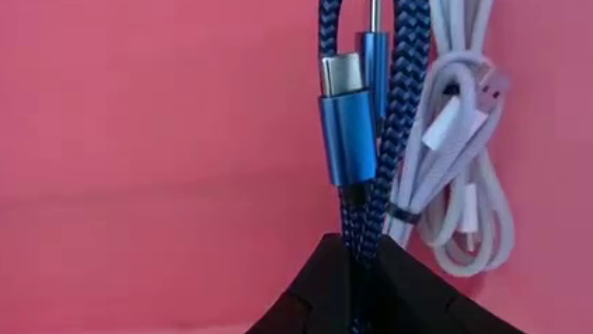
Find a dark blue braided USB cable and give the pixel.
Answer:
[372,55]

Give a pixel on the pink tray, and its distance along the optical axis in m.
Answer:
(70, 125), 0.175 m

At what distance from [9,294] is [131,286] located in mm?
52

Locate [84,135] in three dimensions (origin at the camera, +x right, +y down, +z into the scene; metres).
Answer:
(-0.080, -0.012, 0.175)

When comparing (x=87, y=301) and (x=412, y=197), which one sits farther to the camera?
(x=87, y=301)

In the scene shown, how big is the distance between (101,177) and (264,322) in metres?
0.13

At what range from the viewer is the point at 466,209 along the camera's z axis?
0.495ft

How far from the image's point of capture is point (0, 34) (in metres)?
0.17

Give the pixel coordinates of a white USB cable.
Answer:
(456, 125)

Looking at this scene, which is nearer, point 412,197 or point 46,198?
point 412,197

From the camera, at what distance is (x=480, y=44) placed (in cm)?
15.1

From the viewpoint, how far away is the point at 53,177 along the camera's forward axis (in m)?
0.18

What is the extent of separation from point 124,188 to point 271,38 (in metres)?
0.08

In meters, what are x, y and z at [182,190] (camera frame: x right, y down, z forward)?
(-0.043, 0.009, 0.175)

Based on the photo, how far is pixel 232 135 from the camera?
0.17m

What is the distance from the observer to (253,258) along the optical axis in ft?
0.58

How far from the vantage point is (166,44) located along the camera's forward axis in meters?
0.17

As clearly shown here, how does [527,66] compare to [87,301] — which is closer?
[527,66]

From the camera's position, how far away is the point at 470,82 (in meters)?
0.14

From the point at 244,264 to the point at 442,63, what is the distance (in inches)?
4.06
